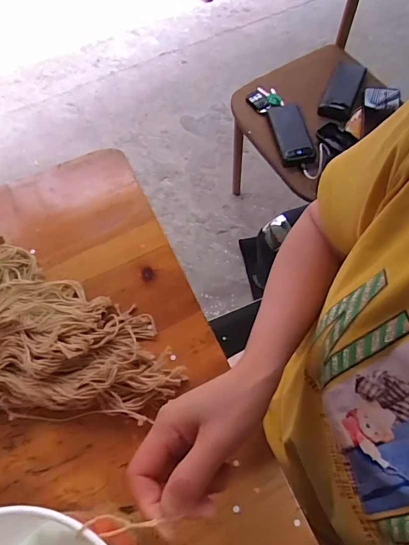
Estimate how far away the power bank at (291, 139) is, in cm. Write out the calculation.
Endpoints: (286, 103), (307, 164)
Physical size ≈ 14.0 cm
Size in pixels = √((307 - 286)² + (164 - 103)²) = 65 px
Focal length ≈ 390 px
Depth = focal length · physical size / size in pixels = 390 · 14.0 / 65 = 84.0 cm
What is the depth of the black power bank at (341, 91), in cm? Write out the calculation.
Endpoints: (353, 61), (331, 119)
Physical size ≈ 14.3 cm
Size in pixels = √((353 - 331)² + (119 - 61)²) = 62 px
Depth = focal length · physical size / size in pixels = 390 · 14.3 / 62 = 90.0 cm
